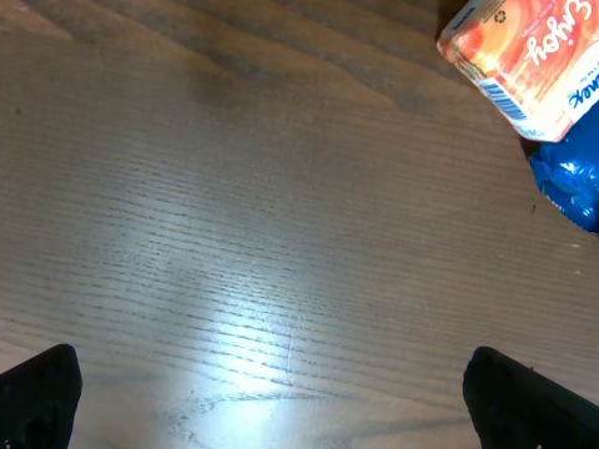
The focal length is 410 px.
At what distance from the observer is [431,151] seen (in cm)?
22.1

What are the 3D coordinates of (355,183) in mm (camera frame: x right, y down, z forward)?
(29, -22, 222)

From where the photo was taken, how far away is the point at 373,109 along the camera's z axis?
0.21 metres

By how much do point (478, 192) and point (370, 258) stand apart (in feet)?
0.23

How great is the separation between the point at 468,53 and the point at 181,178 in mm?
148

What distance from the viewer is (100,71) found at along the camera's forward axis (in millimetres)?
189

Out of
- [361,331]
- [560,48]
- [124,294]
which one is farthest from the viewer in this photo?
[361,331]

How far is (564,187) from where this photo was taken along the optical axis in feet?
0.69

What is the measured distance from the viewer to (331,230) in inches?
9.00

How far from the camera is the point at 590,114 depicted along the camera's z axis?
0.653 feet

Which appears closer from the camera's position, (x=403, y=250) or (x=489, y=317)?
(x=403, y=250)

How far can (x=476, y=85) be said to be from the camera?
213mm

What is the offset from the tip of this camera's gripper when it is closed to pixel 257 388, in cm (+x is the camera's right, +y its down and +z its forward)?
(-1.9, 7.1, 16.1)

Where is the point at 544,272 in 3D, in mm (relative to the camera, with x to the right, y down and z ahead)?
(146, 29, 252)

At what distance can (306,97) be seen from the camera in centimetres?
20.5

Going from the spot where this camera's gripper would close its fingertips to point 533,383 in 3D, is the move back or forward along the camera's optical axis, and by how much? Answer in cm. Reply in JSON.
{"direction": "back", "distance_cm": 1.7}

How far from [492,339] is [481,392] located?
0.19m

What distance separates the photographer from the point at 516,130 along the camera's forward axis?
0.22m

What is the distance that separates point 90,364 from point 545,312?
28.3 centimetres

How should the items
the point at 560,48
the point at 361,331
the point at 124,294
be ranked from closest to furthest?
the point at 560,48, the point at 124,294, the point at 361,331

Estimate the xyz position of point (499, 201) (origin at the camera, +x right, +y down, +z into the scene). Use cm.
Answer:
(11.2, -1.3, 23.5)

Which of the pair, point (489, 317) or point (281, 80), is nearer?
point (281, 80)

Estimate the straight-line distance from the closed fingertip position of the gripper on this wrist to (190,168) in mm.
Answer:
139

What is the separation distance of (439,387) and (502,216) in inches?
4.66

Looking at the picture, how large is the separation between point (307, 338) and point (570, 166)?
0.17 m

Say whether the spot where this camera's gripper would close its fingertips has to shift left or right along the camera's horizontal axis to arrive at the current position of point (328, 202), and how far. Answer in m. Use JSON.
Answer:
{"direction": "right", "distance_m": 0.024}

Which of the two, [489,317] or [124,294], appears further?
[489,317]
